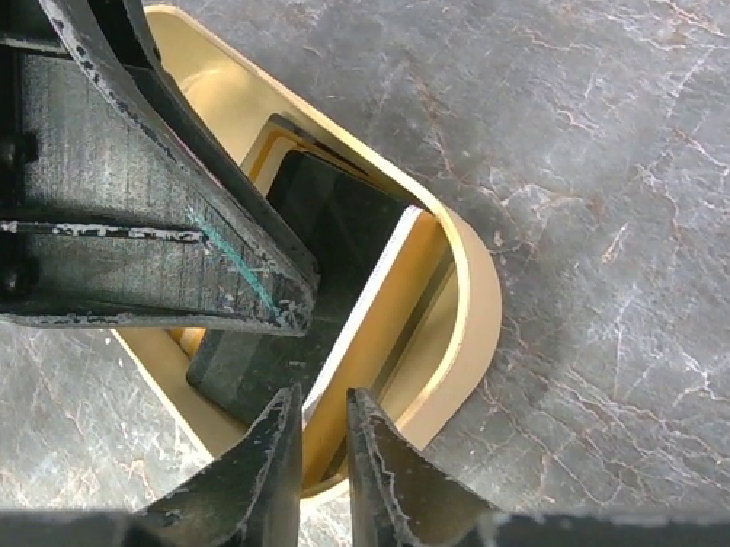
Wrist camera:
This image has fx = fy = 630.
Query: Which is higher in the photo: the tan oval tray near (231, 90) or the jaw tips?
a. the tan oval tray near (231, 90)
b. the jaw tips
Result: a
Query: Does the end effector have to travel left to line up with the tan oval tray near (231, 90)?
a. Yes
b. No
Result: a
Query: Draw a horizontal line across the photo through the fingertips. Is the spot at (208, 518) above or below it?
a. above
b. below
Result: b
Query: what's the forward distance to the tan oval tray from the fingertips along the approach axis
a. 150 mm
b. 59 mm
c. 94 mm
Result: a
